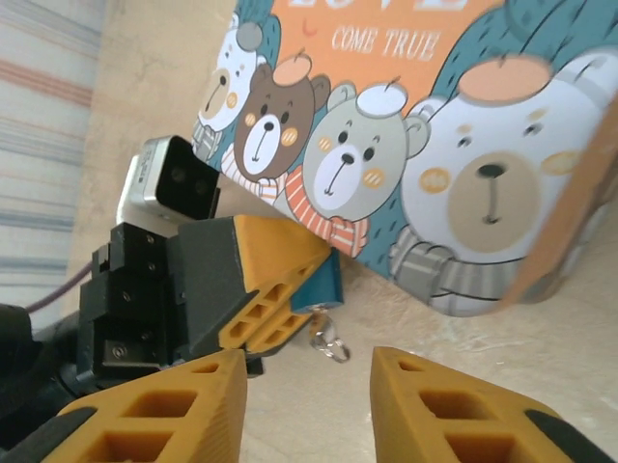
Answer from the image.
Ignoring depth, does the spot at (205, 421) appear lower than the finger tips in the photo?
Yes.
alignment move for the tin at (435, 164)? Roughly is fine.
Right: 32 millimeters, up: 45 millimeters.
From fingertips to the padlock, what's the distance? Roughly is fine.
Approx. 64 millimeters.
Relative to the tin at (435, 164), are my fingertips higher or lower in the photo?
Lower.
